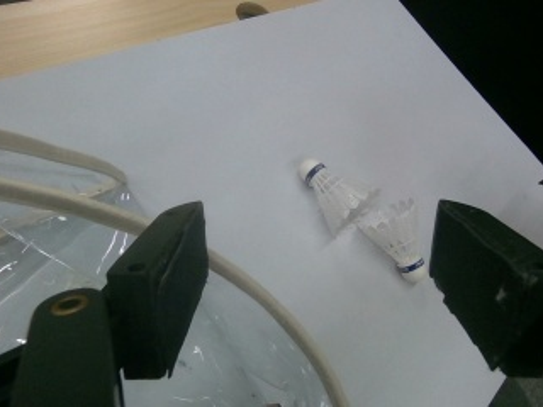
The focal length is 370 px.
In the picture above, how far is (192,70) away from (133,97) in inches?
2.83

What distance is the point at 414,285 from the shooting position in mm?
379

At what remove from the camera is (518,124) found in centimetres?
65.9

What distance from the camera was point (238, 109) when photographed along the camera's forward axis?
1.284 feet

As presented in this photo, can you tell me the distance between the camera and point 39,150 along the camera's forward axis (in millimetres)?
217

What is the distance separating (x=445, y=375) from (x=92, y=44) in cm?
48.9

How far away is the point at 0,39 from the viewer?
0.356 m

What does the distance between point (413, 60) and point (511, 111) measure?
0.897 feet

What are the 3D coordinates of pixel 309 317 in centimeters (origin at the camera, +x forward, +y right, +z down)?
(32.9, 3.4, 10.3)

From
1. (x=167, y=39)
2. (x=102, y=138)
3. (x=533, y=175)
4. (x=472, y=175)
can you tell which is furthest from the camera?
(x=533, y=175)

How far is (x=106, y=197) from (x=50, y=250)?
5.7cm

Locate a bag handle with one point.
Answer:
(263,297)

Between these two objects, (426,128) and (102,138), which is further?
(426,128)

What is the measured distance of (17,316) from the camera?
261 mm

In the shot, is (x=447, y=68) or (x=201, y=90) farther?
(x=447, y=68)

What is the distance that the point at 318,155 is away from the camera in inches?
15.88

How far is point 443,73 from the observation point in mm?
536

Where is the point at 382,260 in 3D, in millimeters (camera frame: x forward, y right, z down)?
(378, 116, 59)
